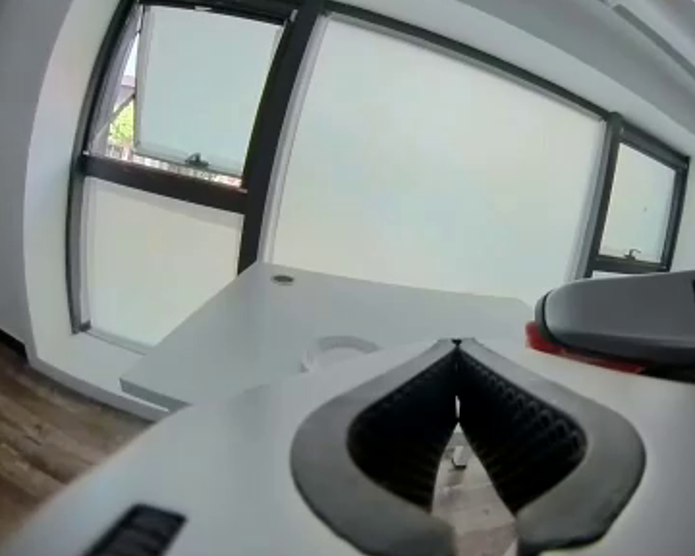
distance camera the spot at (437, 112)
110.5 cm
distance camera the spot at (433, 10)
77.3 cm
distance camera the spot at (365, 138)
115.7 cm
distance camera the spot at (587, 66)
69.3 cm
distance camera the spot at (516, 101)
105.9 cm
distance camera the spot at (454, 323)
73.1 cm
